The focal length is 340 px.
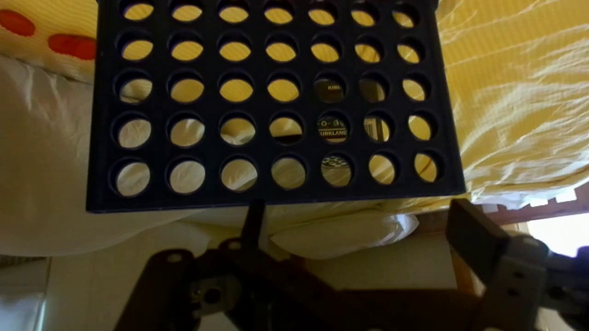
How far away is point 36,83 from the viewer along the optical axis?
0.417 meters

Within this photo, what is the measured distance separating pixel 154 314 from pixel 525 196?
1.411m

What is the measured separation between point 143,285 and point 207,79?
0.588ft

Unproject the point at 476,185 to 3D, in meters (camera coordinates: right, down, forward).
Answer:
(0.609, 0.059, 1.145)

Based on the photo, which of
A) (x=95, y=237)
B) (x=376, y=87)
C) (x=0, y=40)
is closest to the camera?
(x=376, y=87)

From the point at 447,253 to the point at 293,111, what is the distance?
5.567ft

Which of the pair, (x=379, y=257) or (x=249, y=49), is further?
(x=379, y=257)

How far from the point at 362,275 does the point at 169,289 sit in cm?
187.9

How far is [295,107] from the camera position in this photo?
0.249 m

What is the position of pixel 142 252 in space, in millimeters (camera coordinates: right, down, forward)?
(-617, 337, 1351)

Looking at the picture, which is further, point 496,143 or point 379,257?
point 379,257

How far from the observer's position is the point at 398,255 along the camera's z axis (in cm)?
179.0

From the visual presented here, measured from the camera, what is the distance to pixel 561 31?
15.97 inches

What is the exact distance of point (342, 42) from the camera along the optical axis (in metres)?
0.265

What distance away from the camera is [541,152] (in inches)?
34.35

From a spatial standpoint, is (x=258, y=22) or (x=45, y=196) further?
(x=45, y=196)

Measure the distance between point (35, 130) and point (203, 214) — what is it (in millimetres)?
1018

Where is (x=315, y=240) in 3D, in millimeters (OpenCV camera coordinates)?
(87, 324, 1512)

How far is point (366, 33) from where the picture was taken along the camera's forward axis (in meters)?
0.270

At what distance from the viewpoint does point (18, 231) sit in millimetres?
502

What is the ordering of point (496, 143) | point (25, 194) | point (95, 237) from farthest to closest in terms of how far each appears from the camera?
point (496, 143) > point (95, 237) > point (25, 194)

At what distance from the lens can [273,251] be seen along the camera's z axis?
179.1cm

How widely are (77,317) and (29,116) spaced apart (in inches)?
40.72
